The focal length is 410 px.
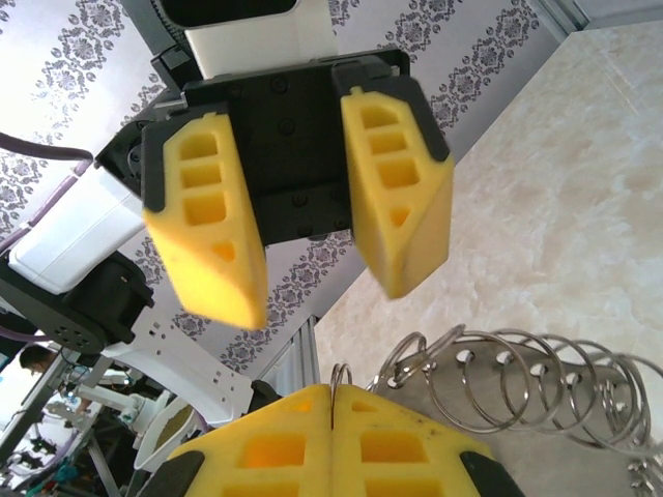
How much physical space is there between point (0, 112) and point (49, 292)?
0.489 metres

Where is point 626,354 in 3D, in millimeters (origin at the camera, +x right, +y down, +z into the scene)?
(235, 81, 321)

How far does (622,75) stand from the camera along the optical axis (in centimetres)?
51.3

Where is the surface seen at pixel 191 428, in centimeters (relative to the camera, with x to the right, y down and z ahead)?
(-33.0, 41.2, 95.1)

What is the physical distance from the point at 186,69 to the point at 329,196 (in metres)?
0.125

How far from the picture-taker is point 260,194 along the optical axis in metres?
0.163

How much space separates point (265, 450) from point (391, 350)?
534 mm

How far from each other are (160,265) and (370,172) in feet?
2.571

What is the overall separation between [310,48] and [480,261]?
44.4 cm

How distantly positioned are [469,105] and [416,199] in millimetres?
737

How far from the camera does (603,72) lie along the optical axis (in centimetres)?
54.6

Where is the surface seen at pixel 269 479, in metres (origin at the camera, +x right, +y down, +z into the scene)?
(-0.009, 0.033, 0.058)

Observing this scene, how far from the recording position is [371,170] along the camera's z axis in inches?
4.31

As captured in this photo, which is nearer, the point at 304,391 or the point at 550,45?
the point at 304,391

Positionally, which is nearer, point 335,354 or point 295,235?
point 295,235

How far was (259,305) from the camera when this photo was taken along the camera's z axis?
97mm

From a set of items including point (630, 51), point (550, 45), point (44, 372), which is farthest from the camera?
point (44, 372)

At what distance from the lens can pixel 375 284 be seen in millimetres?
734

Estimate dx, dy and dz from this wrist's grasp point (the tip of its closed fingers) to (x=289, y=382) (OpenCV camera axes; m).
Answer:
(-0.083, 0.217, 0.699)

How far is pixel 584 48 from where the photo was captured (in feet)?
2.020

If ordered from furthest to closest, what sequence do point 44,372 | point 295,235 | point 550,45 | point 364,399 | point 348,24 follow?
1. point 44,372
2. point 550,45
3. point 348,24
4. point 295,235
5. point 364,399

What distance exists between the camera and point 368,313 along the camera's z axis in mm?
699

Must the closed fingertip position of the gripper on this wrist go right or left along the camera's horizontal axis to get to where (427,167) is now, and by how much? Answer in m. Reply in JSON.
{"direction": "right", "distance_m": 0.025}

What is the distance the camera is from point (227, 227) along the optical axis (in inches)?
4.04

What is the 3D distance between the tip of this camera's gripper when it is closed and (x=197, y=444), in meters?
0.035

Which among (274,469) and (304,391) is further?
(304,391)

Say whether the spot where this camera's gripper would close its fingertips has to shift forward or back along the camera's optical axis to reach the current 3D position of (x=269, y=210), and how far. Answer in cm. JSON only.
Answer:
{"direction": "forward", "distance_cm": 7.2}
